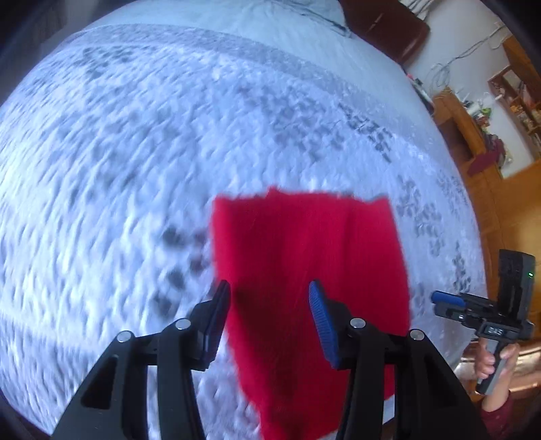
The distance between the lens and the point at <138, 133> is 18.9 centimeters.
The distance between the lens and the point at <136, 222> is 16.0 centimeters.
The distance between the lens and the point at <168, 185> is 18.8 centimeters.
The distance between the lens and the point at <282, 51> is 40.1 centimeters.
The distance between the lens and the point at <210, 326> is 8.0 centimeters.
